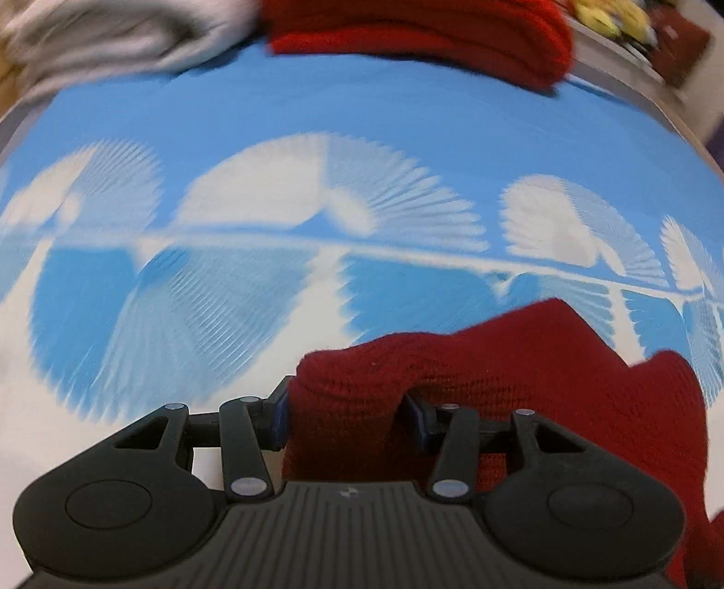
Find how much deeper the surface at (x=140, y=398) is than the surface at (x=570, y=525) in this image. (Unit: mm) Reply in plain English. The surface at (x=140, y=398) is farther from the camera than the surface at (x=570, y=525) by 148mm.
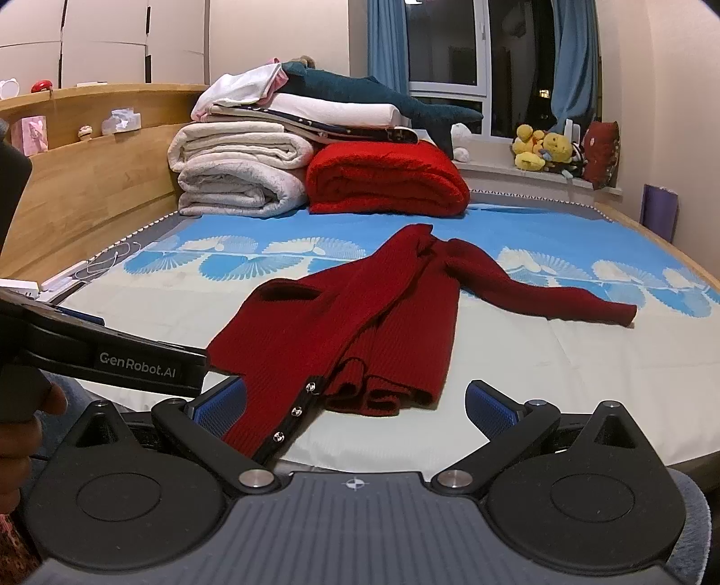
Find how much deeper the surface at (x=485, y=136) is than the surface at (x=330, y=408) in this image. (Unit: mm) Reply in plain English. The surface at (x=485, y=136) is farther from the camera than the surface at (x=330, y=408) by 1674mm.
